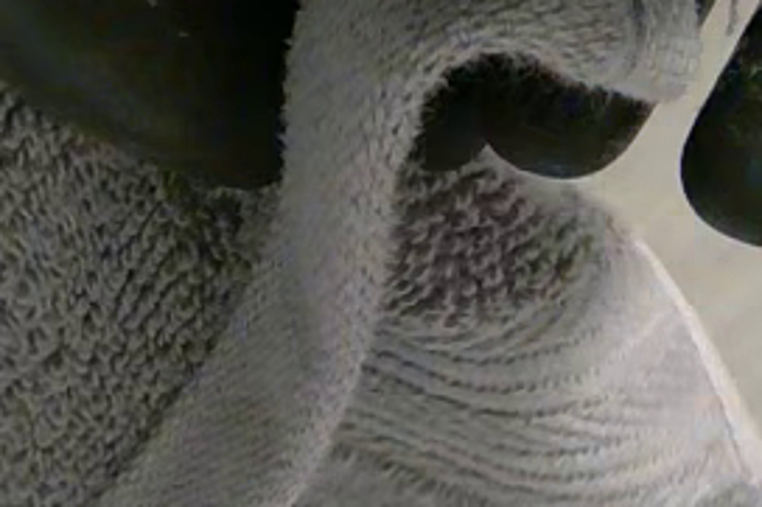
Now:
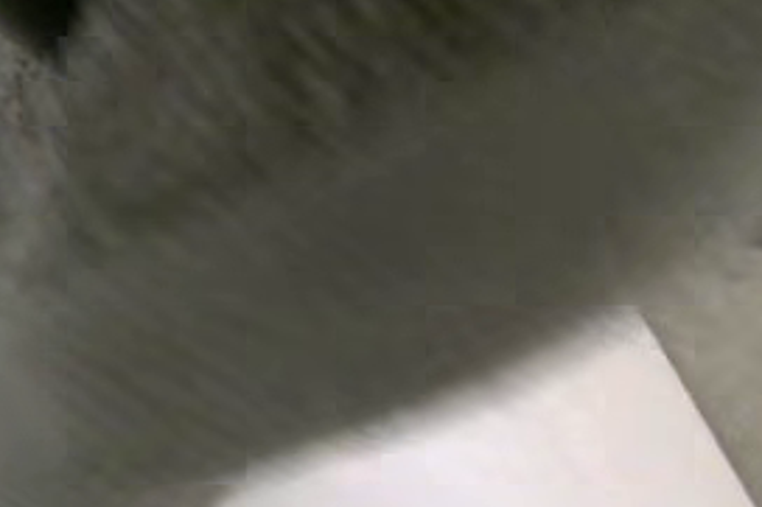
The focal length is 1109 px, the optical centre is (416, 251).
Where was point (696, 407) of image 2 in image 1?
out of view
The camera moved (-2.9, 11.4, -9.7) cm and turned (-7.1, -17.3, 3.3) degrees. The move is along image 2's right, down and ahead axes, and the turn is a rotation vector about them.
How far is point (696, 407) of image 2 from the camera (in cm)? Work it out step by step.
In image 1: out of view, so can't triangulate
Depth: about 69.8 cm
